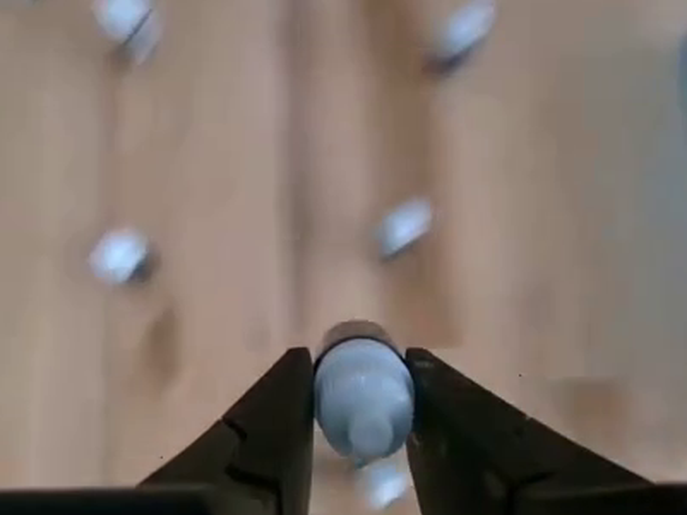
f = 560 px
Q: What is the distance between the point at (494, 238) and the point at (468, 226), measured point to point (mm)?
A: roughly 15 mm
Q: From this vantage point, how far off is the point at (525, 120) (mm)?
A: 316 mm.
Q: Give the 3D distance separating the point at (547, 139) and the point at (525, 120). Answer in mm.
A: Close to 16 mm.
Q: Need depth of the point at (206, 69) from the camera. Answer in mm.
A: Looks like 317 mm.
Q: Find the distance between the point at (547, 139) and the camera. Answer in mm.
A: The point at (547, 139) sits about 313 mm away.
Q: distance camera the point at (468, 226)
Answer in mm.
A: That's 300 mm.
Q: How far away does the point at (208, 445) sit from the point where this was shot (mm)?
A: Approximately 66 mm.
